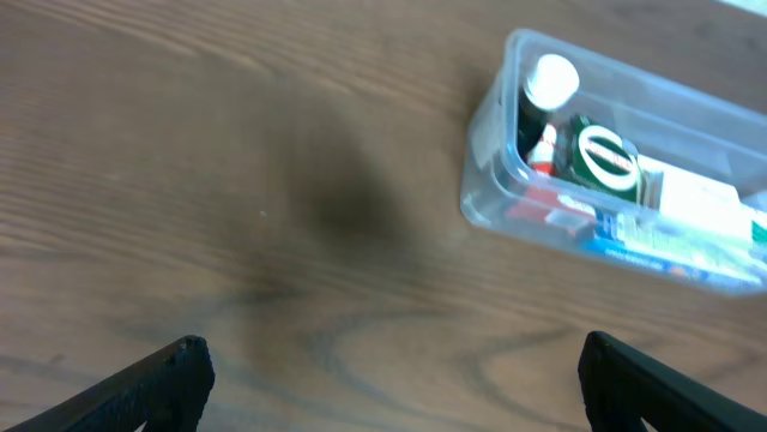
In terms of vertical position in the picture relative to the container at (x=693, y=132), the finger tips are further down.
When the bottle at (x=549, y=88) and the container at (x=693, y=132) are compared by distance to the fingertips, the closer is the bottle.
